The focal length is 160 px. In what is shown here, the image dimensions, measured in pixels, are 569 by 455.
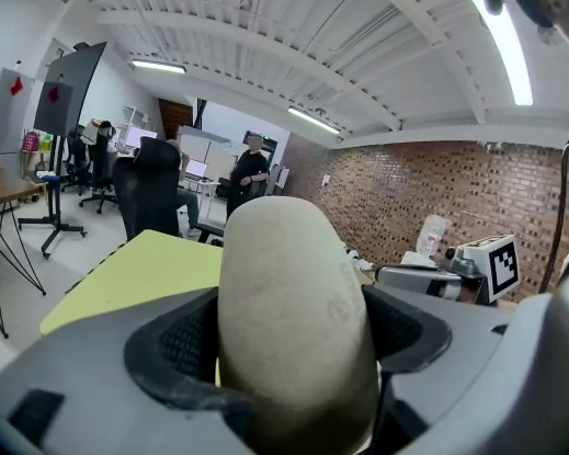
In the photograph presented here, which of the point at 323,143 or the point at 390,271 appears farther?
the point at 323,143

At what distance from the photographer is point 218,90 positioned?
2885 mm

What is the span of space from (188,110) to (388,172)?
586.4 centimetres

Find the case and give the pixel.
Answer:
(293,340)

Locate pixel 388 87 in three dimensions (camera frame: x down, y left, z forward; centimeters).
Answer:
(-194.0, -146.1, 157.7)

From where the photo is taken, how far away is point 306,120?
3622 mm

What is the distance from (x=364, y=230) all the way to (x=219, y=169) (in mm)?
4082

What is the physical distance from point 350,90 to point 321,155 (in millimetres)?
2874

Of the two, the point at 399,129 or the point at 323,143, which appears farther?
the point at 323,143

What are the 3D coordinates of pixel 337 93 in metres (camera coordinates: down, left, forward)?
(-2.170, -0.850, 2.107)

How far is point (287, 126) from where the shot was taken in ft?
12.18

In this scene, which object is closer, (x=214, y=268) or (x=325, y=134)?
(x=214, y=268)

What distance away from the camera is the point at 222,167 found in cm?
442.6

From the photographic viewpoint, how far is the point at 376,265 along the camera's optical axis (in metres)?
2.38

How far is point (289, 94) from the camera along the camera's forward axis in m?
2.79

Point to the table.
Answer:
(138, 274)

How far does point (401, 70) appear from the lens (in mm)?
1177

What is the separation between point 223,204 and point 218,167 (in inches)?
45.17

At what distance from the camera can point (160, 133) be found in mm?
4429
